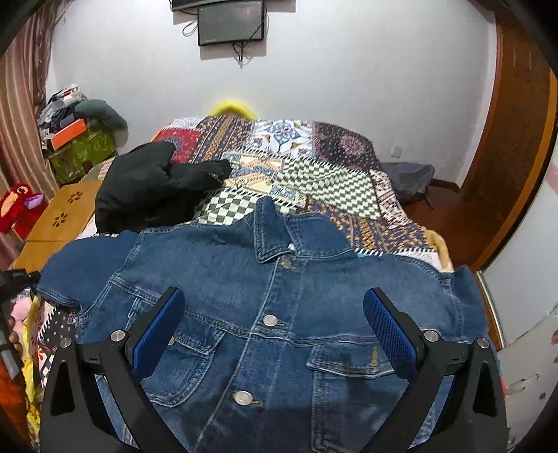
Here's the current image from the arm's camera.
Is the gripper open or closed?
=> The gripper is open.
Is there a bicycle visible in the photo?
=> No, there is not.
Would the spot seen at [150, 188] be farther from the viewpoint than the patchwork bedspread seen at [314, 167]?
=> no
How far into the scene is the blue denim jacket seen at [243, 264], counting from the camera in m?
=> 0.316 m
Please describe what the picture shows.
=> A blue denim jacket is spread out on a bed with a patterned bedspread, with a dark item lying behind it and black gripper fingers visible in the foreground.
